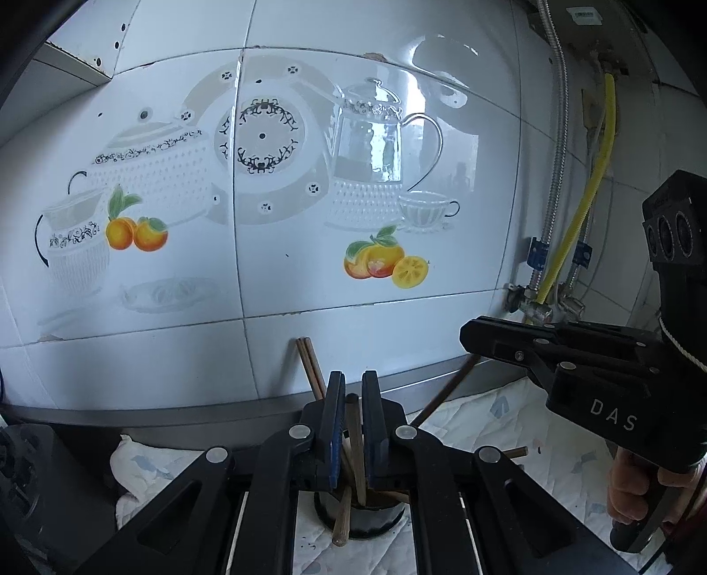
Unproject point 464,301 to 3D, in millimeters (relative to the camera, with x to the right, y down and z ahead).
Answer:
(147, -8, 343)

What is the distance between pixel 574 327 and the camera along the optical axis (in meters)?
0.121

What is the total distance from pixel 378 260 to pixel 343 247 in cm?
4.0

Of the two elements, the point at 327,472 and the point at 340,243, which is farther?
the point at 340,243

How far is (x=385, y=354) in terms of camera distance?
13.15 inches

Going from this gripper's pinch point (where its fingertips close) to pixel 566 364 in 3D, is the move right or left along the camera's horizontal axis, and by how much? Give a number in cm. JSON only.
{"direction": "right", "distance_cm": 8.2}

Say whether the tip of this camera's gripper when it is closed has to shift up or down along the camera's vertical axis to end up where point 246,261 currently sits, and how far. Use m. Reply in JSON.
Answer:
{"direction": "up", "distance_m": 0.075}

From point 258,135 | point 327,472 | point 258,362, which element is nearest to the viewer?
point 327,472

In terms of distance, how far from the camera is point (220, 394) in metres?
0.273

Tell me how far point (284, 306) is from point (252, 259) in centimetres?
5.6

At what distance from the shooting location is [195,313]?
0.735ft

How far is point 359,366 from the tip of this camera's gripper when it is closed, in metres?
0.200

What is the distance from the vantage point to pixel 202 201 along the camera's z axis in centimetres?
18.4

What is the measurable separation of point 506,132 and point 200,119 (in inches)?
13.11

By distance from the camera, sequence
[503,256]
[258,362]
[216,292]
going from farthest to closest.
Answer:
[503,256] → [258,362] → [216,292]

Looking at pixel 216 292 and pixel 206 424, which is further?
pixel 206 424

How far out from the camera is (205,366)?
0.251 meters

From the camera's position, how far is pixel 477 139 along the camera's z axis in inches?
9.50

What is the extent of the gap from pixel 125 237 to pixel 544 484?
23.73 inches

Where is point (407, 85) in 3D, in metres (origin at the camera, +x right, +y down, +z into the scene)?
(0.051, -0.210, 0.191)

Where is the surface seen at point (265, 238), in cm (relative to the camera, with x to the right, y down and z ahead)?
(-7.6, -5.8, 21.9)

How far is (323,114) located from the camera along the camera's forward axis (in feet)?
0.607

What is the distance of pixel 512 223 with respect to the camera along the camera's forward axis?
31.5cm

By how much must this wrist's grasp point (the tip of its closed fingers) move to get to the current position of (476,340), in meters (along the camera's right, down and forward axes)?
(0.067, -0.016, 0.007)

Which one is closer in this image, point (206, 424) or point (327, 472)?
point (327, 472)

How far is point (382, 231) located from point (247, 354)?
18.5 centimetres

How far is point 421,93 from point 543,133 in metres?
0.227
